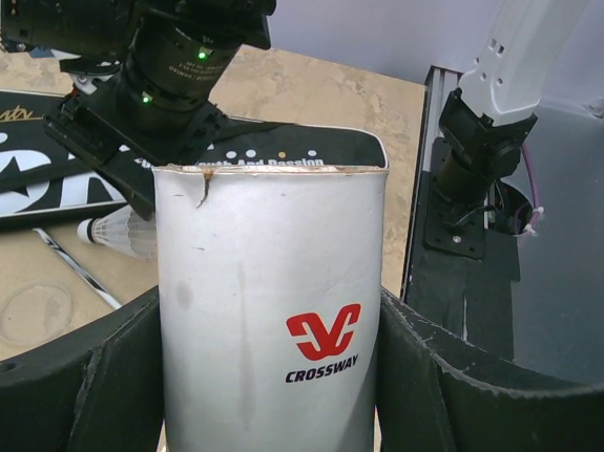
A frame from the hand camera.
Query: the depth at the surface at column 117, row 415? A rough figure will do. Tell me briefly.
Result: Close to 9 cm.
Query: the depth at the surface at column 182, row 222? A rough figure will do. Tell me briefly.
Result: Close to 9 cm.
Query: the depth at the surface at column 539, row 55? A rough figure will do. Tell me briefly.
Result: Close to 35 cm.
